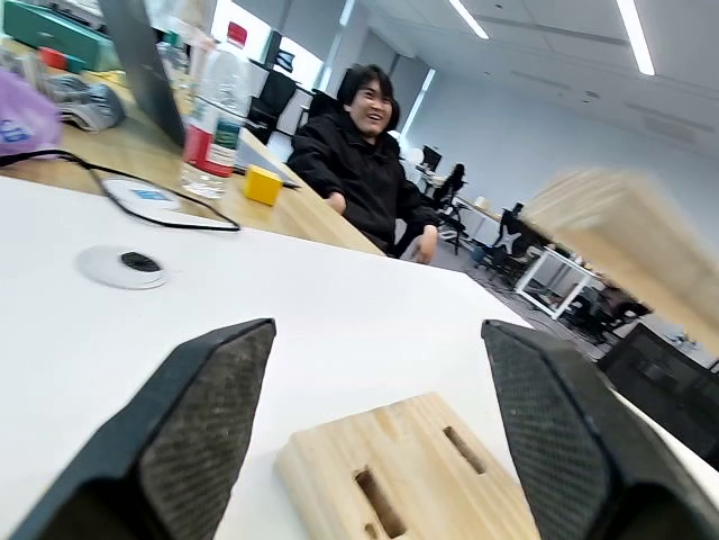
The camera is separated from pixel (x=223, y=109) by 18.1 inches.
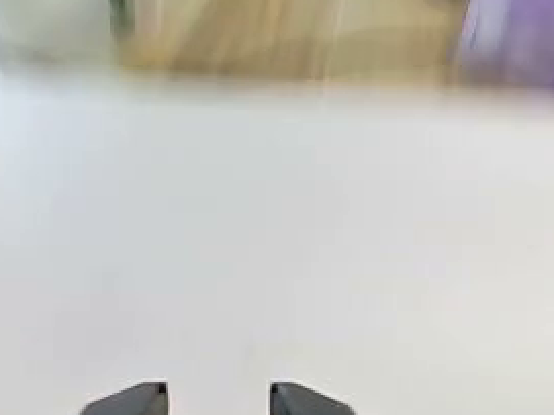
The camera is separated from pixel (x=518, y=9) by 20.0 inches.
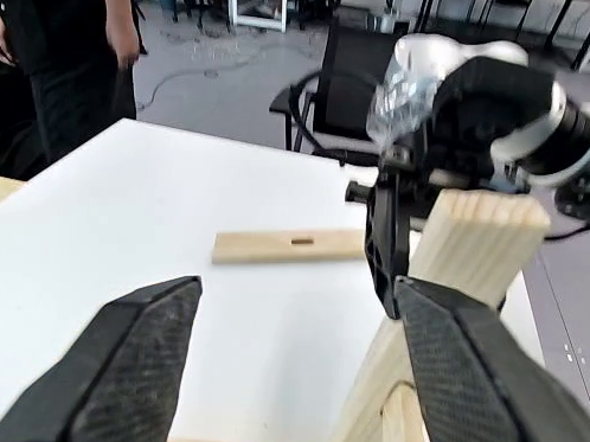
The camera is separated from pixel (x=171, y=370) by 3.0 inches.
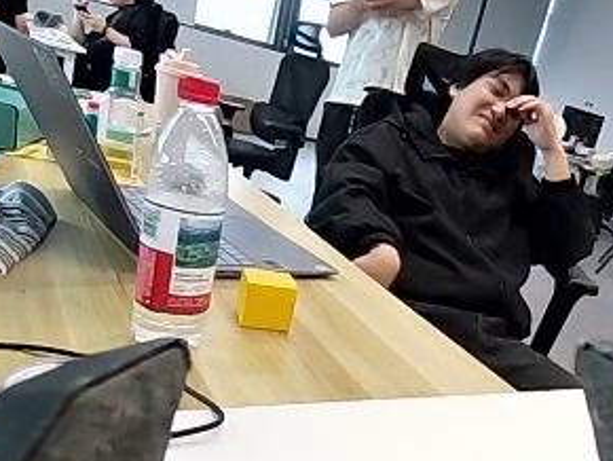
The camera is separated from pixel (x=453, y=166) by 52.9 inches.
